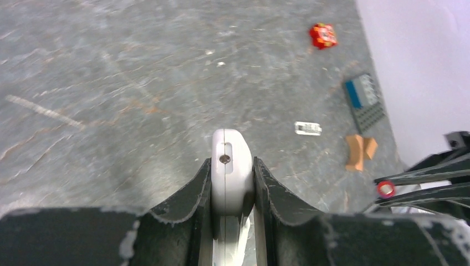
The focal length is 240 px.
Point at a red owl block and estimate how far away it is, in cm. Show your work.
Location: (322, 31)
Edge pixels: (319, 23), (326, 47)
Size in the image = sqrt((326 - 319)^2 + (47 - 23)^2) = 25 px
Actual size: about 5.3 cm
Depth = focal length * actual size / size in the image = 240 * 5.3 / 25 = 50.9 cm
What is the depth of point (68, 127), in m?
0.255
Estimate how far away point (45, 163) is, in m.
0.240
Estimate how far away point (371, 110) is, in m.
0.594
